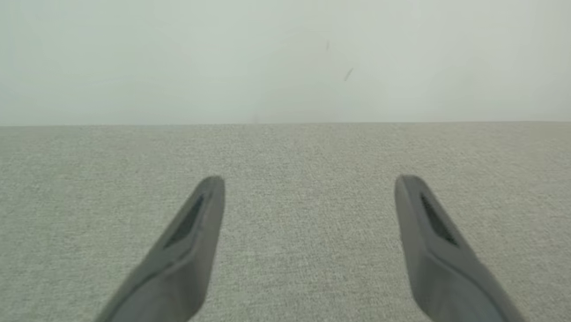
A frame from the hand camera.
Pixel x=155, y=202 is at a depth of 0.27 metres.
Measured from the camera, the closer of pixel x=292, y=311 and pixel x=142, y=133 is pixel x=292, y=311.
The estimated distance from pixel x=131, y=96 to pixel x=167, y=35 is 0.08 metres.
